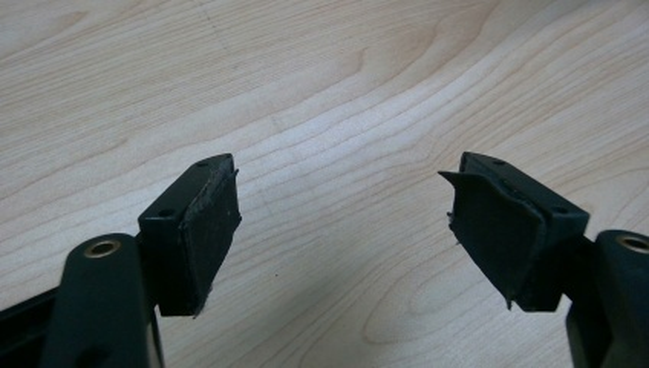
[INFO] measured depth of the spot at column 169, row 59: 18 cm.
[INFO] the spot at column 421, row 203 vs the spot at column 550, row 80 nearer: The spot at column 421, row 203.
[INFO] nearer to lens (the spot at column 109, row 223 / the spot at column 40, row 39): The spot at column 109, row 223.
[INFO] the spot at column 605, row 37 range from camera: 20 cm.
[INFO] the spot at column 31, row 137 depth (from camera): 16 cm.
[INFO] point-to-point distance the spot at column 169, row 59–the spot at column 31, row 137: 8 cm.
